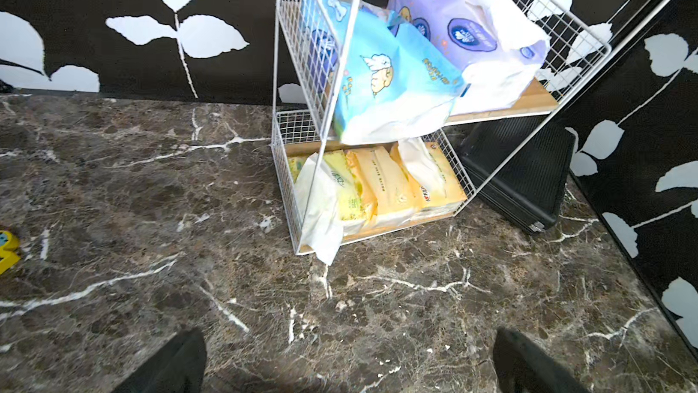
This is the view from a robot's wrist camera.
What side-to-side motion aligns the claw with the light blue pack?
Maybe 3.4 cm to the right.

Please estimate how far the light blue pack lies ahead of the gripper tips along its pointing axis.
15.7 cm.

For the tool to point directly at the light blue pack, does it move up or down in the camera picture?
Go up.

